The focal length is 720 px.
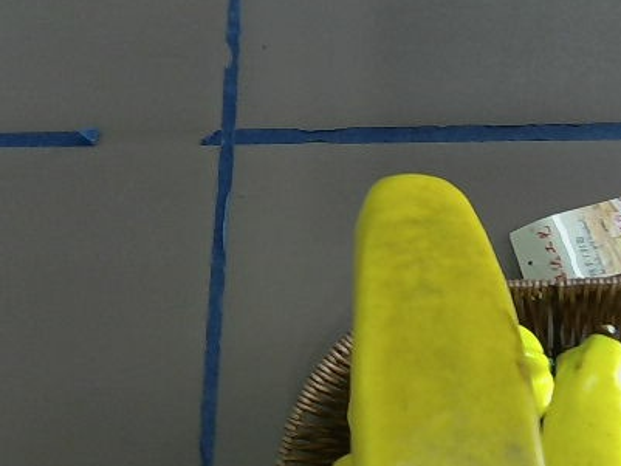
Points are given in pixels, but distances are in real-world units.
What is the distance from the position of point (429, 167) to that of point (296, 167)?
0.082 meters

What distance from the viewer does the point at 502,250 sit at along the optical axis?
1.316 feet

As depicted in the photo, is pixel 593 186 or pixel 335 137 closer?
pixel 593 186

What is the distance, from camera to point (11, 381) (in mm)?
474

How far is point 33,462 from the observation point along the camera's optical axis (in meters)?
0.461

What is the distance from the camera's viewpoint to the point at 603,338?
0.294 meters

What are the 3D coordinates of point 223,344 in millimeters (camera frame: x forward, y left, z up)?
(438, 52, -68)

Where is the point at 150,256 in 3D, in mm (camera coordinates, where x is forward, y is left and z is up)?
(461, 100, -15)

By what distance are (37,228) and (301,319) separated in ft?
0.621

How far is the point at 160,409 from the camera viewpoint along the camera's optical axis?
1.453 feet

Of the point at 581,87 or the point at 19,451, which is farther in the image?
the point at 19,451

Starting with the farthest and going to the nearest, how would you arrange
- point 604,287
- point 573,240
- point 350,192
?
point 350,192 > point 573,240 > point 604,287

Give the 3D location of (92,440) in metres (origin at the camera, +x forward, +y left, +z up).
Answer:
(0.452, 0.135, -0.129)

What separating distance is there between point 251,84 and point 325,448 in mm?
228

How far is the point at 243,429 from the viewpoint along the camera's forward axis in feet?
1.397

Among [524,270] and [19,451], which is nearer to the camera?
[524,270]

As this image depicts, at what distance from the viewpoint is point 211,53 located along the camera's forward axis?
472mm

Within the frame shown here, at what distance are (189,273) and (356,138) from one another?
0.133m

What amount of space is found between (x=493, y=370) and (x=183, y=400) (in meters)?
0.313

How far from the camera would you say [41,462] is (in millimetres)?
459

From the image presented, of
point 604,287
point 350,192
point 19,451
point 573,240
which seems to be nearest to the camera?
point 604,287

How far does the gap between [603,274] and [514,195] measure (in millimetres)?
67

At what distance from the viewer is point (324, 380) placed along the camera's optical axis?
37.5cm
